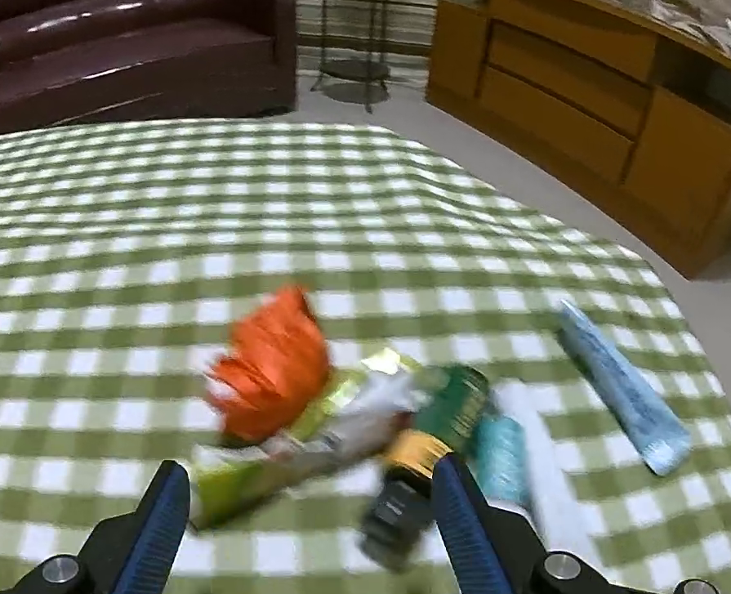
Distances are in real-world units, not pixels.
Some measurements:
The direct distance between the spot at 126,395 and the spot at 196,412 works out to 3.2 centimetres.
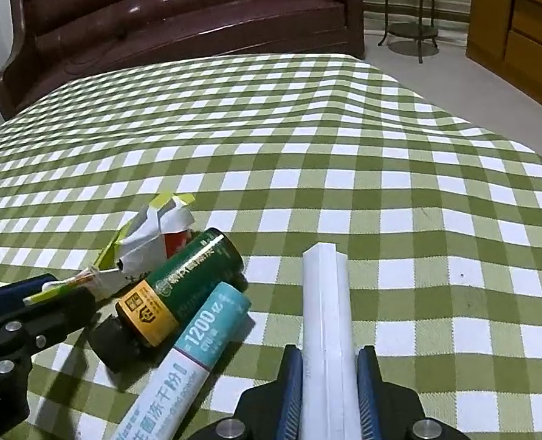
The direct distance between the spot at 315,8 and the spot at 66,70 works out to 122.4 centimetres.
